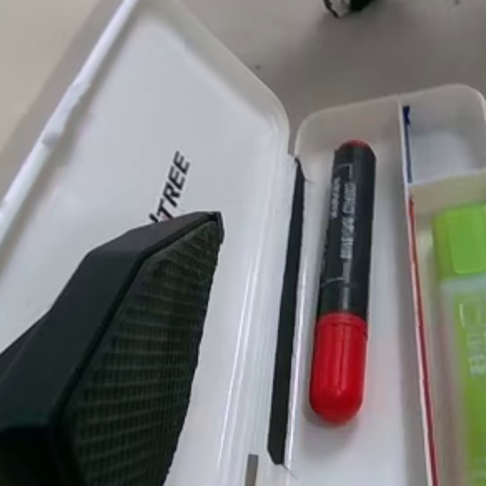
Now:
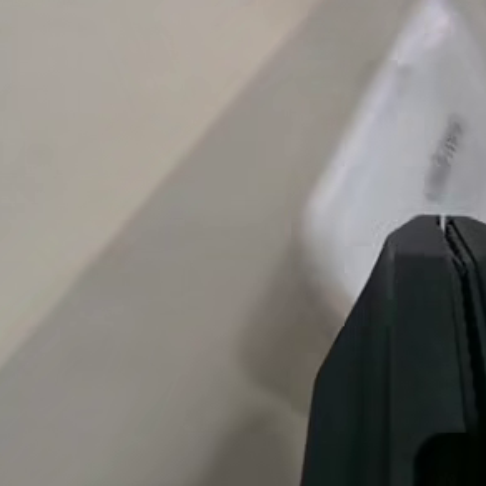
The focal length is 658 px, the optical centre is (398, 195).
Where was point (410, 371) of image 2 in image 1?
on the gripper
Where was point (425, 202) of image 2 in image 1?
hidden
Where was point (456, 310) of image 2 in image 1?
on the gripper
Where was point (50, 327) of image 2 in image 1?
out of view
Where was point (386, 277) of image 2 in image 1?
on the gripper
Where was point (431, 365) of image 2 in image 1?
on the gripper
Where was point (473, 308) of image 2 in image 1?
on the gripper
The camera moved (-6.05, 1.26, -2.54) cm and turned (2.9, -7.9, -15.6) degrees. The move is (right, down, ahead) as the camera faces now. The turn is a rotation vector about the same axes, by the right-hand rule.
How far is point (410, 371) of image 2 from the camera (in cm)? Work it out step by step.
Same point in image 1: it moves with the camera, so can't triangulate
Depth: about 6.2 cm
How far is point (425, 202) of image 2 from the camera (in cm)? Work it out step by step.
Same point in image 1: hidden, so can't triangulate
Depth: about 18.4 cm
